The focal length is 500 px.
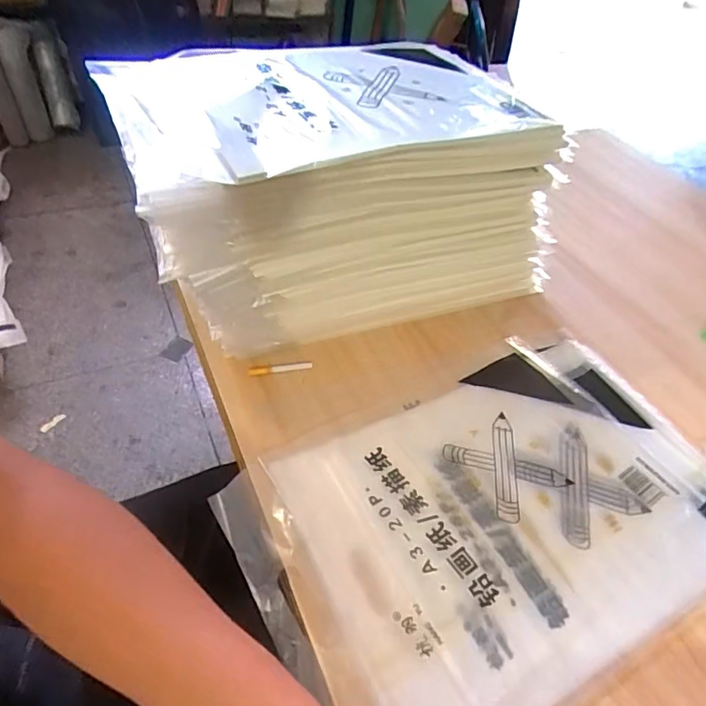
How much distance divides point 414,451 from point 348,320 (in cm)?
19.9

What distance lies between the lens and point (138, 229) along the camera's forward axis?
2016 millimetres

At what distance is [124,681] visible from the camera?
0.956 feet

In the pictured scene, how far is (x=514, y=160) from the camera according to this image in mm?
602

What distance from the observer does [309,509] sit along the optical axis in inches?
20.50

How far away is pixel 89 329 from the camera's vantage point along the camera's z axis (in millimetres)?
1712

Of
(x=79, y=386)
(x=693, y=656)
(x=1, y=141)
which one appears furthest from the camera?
(x=1, y=141)

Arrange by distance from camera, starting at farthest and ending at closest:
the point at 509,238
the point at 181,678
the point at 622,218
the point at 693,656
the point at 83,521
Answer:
the point at 622,218
the point at 509,238
the point at 693,656
the point at 83,521
the point at 181,678

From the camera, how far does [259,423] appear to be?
61.0 centimetres

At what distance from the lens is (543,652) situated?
0.466 metres

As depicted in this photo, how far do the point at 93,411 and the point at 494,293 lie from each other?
47.16 inches

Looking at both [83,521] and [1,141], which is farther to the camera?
[1,141]

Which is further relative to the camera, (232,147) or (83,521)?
(232,147)

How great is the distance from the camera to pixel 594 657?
468 millimetres

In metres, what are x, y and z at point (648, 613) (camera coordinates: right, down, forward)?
(0.294, 0.258, 0.499)

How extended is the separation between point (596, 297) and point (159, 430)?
1.179m

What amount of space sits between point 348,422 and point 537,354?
30.4 cm

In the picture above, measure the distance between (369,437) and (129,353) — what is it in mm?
1273

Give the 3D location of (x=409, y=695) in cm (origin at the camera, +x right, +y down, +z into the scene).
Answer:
(4.8, 28.8, 42.1)

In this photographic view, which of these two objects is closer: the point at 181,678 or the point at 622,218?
the point at 181,678

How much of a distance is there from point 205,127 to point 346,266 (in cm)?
22.0

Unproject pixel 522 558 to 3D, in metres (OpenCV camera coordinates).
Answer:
(0.176, 0.213, 0.520)

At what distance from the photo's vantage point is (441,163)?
0.559 m
